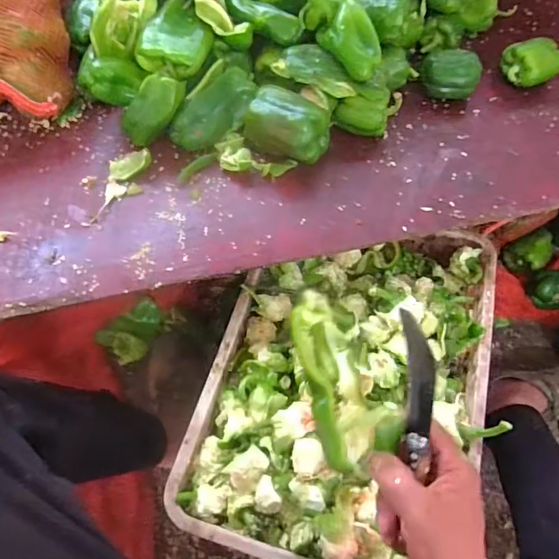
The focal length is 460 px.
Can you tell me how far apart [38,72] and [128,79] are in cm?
14.2

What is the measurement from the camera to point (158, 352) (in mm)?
893

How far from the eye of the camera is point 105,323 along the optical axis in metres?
0.914

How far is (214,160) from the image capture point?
2.296 feet

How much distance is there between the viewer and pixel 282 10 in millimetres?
705

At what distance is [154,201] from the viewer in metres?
0.666

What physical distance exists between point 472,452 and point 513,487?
146 millimetres

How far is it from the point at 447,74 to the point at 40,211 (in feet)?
2.125

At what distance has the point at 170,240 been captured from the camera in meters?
0.631

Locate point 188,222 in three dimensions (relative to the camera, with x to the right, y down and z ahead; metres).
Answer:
(-0.127, -0.079, 0.645)

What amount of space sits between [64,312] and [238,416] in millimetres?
477

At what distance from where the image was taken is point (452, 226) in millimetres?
656

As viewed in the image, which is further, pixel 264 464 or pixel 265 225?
pixel 265 225

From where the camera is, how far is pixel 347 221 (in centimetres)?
65.5

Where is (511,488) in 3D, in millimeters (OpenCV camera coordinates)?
(331, 299, 664)

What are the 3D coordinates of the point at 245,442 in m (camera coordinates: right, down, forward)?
(-0.044, 0.207, 0.590)

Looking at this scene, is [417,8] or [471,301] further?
[417,8]

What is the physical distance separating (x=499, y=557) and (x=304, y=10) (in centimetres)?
91.8

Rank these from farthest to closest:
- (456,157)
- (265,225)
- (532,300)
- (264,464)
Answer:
(532,300) → (456,157) → (265,225) → (264,464)

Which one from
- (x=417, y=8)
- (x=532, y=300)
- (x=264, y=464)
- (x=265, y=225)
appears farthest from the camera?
(x=532, y=300)

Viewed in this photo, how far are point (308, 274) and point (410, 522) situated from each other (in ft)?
1.361

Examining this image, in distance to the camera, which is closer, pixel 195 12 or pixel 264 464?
pixel 264 464

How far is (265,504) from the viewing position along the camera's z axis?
1.745ft
